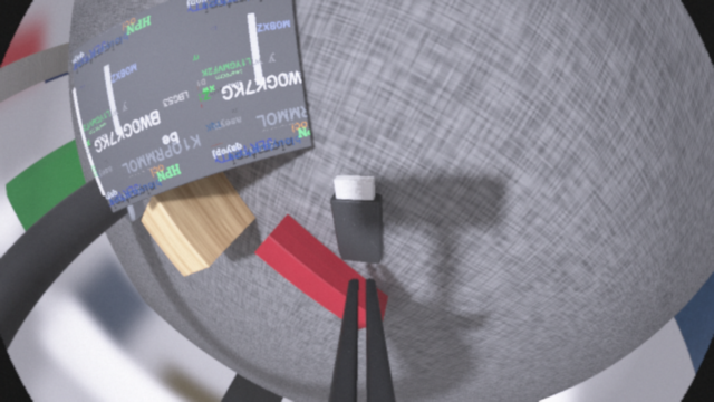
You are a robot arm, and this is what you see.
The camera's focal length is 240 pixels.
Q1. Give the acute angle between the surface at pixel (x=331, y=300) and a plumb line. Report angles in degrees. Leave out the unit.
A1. 90

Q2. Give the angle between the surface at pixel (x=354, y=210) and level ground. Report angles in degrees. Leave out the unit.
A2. 0

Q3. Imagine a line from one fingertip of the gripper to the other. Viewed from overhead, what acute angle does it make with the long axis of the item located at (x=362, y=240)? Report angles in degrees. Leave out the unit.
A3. 86

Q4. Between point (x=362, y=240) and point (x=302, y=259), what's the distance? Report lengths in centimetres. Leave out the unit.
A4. 3.6

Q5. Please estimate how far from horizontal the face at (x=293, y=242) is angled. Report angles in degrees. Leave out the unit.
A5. 90

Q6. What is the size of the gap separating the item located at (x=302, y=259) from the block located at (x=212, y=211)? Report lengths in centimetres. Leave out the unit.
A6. 1.5

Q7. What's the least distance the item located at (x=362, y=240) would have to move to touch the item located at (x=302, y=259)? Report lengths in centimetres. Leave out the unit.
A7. 0.9

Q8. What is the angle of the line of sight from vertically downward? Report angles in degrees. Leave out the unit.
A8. 34

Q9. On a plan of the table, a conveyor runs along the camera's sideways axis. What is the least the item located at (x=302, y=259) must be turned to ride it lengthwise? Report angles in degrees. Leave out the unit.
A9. 42

